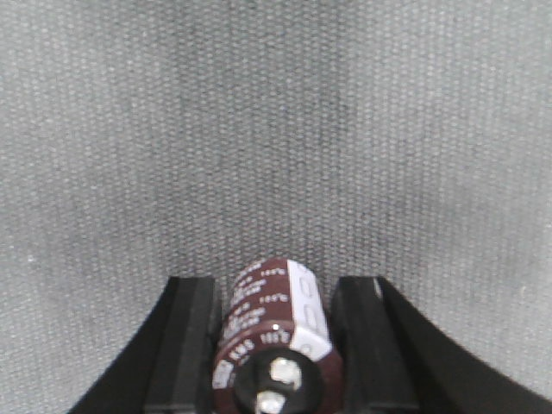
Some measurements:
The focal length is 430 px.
The depth of pixel (413,65) is 4 inches.
Along the camera's viewing axis, pixel (318,33) is 4 inches out.
The distance of pixel (318,33) from pixel (64,237) is about 3 inches.
Pixel (64,237) sits 5 inches from the camera.
Pixel (231,367) has a depth from the camera of 3 inches.
Pixel (249,175) lies at roughly 5 inches from the camera.
In camera coordinates, pixel (50,125) has a depth of 4 inches.
Pixel (134,238) is at a depth of 5 inches.
